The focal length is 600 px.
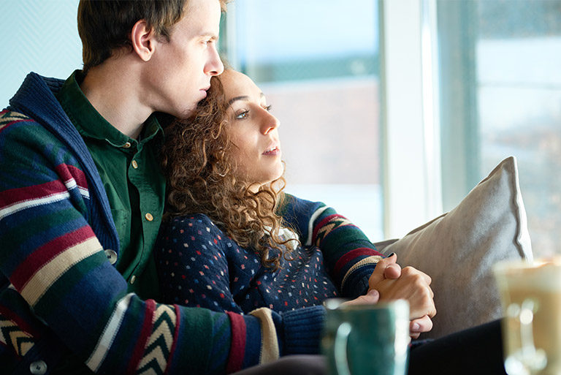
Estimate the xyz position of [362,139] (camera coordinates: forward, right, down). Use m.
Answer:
(3.00, 0.41, -0.24)

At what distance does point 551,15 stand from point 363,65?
34.2 inches

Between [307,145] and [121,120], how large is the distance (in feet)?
6.04

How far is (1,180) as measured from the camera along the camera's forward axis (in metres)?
1.08

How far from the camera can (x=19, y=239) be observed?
1032 millimetres

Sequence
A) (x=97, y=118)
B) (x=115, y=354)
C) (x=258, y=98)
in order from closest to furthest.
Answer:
1. (x=115, y=354)
2. (x=97, y=118)
3. (x=258, y=98)

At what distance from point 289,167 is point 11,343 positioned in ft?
6.07

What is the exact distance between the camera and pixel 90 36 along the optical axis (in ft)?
4.55

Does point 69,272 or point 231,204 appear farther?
point 231,204

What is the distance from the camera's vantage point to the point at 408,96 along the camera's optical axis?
9.27 feet

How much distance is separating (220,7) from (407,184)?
1.54 m

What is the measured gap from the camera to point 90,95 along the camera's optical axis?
135 cm

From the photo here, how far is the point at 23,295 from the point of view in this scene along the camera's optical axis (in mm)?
1040

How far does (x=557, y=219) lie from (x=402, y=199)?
677 mm

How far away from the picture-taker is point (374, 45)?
9.71 ft

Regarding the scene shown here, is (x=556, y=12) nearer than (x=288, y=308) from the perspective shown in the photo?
No

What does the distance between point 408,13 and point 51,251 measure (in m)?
2.26

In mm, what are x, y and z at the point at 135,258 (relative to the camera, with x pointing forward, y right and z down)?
(1274, -309, 151)

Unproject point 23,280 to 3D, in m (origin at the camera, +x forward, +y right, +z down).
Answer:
(1.03, -0.44, 0.16)

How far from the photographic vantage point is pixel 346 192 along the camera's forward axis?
120 inches

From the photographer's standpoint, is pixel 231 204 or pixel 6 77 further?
pixel 6 77

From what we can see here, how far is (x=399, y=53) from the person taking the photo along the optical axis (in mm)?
2842

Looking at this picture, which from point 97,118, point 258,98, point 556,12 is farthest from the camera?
point 556,12
